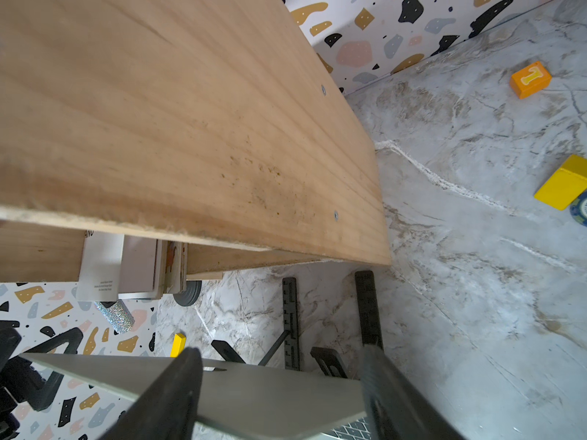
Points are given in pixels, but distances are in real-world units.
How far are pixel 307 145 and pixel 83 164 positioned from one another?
0.515ft

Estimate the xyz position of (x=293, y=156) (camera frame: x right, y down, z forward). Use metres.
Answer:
(-0.001, -0.043, 0.178)

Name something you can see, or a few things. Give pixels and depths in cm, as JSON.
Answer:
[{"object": "black stand", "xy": [290, 319], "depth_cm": 46.3}]

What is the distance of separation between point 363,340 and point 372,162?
10.27 inches

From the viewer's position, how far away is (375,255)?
1.058ft

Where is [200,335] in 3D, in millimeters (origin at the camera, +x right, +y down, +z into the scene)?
(-230, 266, 600)

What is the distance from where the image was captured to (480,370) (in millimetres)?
319

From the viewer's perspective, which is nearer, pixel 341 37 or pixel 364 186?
pixel 364 186

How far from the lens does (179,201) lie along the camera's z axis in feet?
0.308

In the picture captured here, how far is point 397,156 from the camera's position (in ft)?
1.365

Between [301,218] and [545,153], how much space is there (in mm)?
346

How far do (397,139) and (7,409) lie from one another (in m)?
0.569

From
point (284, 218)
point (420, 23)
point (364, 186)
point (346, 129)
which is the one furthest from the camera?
point (420, 23)

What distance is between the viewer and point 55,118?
0.065 metres

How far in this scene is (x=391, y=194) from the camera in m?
0.410

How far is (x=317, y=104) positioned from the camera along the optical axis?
0.237 metres

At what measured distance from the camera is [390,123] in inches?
16.91

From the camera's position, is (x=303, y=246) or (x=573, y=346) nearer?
(x=303, y=246)
